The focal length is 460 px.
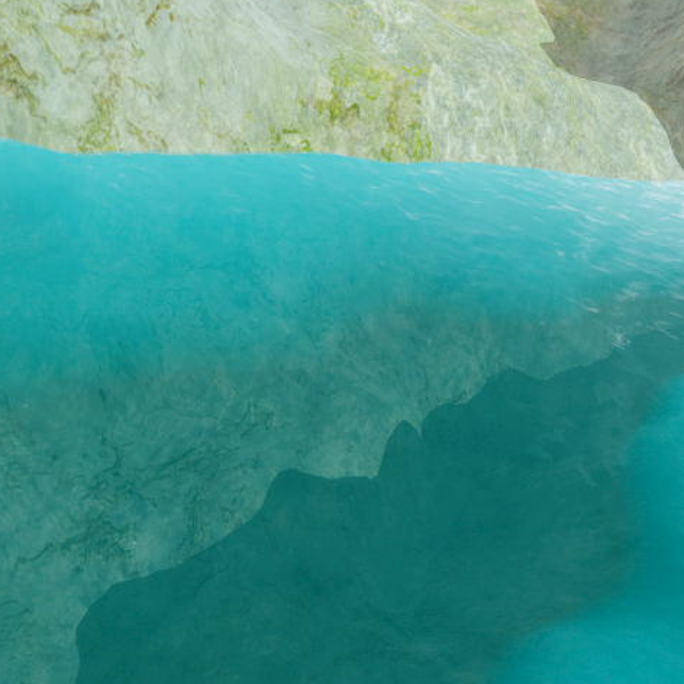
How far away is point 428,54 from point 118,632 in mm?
25289

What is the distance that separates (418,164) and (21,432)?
17.0 m

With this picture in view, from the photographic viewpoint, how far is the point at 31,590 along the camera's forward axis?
1189cm

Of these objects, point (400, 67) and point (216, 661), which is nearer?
point (216, 661)

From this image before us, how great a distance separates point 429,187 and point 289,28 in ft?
27.9

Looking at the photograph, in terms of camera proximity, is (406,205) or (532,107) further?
(532,107)

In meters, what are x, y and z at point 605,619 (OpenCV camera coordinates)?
(5.49, 5.78, 9.11)

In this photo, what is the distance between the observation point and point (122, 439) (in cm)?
1399

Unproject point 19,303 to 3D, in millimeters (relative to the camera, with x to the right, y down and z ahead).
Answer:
(-8489, -1002, 13120)

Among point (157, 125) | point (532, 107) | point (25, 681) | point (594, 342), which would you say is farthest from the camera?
point (532, 107)

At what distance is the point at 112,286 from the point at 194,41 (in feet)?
30.5

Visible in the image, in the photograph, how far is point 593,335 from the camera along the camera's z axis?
2123 centimetres

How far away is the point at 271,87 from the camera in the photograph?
18.1m

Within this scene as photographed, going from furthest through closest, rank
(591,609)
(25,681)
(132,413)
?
(132,413), (25,681), (591,609)

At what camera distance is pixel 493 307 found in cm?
1925

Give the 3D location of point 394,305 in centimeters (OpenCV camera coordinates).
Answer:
(221, -148, 1869)

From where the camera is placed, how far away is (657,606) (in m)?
9.31

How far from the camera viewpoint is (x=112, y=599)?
1261 cm

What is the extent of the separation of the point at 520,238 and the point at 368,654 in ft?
57.5

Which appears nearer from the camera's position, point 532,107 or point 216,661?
point 216,661

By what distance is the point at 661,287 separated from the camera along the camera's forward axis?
23500 millimetres

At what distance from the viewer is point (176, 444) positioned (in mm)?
14092

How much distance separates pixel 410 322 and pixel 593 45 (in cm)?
2913
